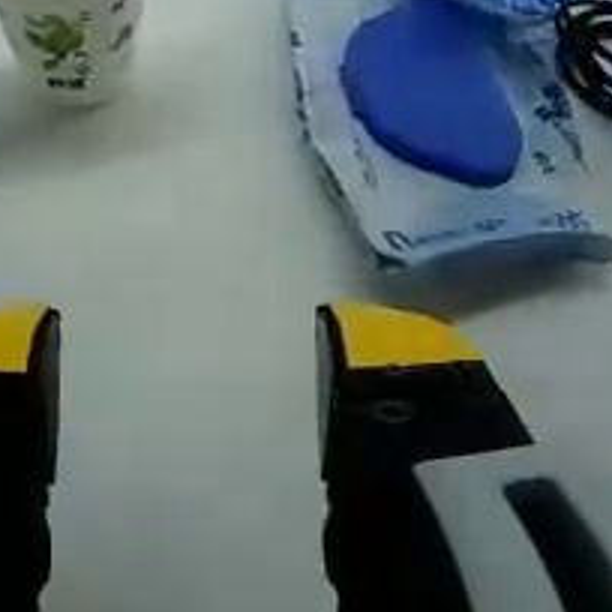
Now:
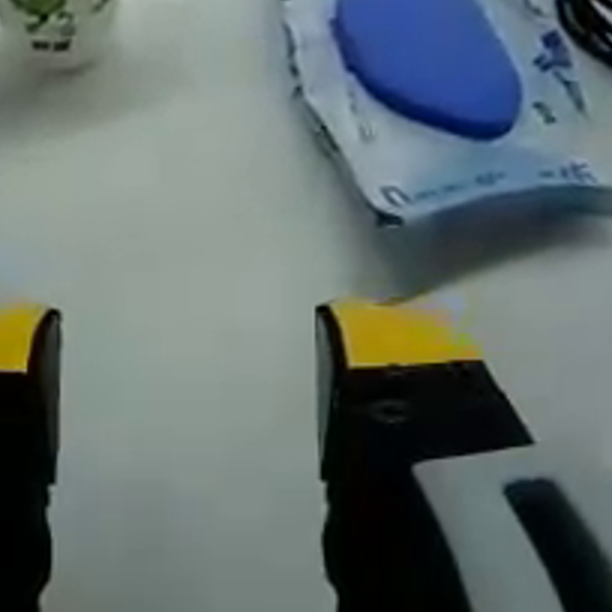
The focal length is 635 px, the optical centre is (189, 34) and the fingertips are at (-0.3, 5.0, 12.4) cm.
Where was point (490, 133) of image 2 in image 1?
[490, 181]
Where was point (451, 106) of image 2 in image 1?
[453, 154]
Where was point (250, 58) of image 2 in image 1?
[261, 102]
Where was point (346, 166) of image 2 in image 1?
[350, 211]
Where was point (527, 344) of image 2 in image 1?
[521, 383]
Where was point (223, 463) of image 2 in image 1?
[224, 481]
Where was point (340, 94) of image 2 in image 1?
[346, 140]
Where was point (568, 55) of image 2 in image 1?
[568, 106]
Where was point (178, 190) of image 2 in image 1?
[188, 226]
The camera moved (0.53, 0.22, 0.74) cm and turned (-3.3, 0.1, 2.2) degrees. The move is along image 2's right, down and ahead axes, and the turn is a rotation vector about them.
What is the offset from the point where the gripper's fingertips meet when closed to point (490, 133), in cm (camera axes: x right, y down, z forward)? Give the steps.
Match in image 1: (490, 181)
Lens distortion: too large to triangulate
Depth: about 22.5 cm
Right of the camera: about 11.7 cm
Down from the camera: about 3.9 cm
From the fingertips = (right, down, depth) - fingertips = (11.7, 3.9, 22.5) - (-0.3, 5.0, 12.4) = (12.0, -1.1, 10.1) cm
Between the fingers? no
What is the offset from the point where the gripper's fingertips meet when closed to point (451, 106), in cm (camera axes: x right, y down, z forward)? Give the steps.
Match in image 1: (453, 154)
Lens distortion: too large to triangulate
Depth: about 23.2 cm
Right of the camera: about 10.2 cm
Down from the camera: about 2.8 cm
From the fingertips = (right, down, depth) - fingertips = (10.2, 2.8, 23.2) - (-0.3, 5.0, 12.4) = (10.5, -2.2, 10.8) cm
Between the fingers? no
